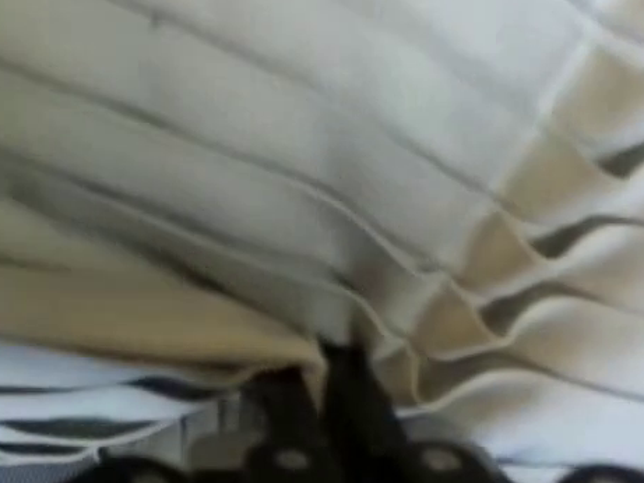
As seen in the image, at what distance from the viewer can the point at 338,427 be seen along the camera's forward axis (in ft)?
0.518

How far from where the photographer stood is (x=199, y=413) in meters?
0.173

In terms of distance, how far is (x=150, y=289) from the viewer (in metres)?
0.164

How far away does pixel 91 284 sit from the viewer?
163 millimetres

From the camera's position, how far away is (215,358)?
166 millimetres
